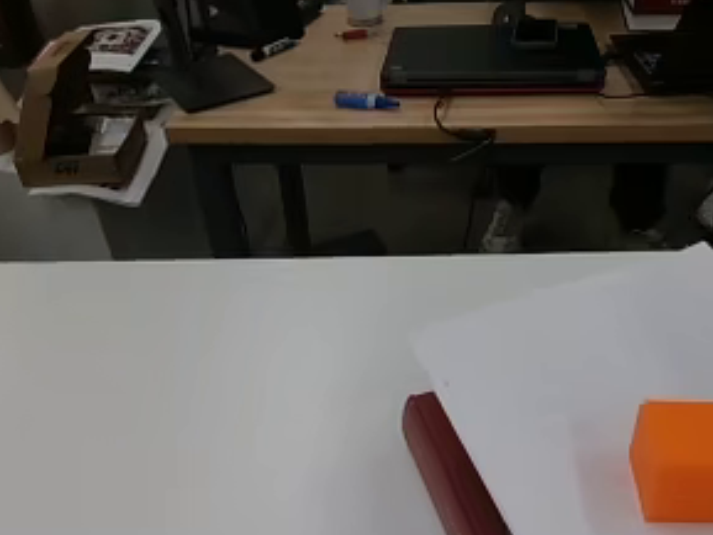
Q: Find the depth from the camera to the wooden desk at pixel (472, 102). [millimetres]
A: 1238 millimetres.
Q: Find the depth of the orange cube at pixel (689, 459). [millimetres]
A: 334 millimetres.
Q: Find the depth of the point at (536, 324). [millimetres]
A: 462 millimetres.
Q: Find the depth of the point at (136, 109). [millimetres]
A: 1670 millimetres.
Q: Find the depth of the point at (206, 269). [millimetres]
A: 706 millimetres.
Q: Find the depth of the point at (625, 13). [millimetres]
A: 1540 millimetres.
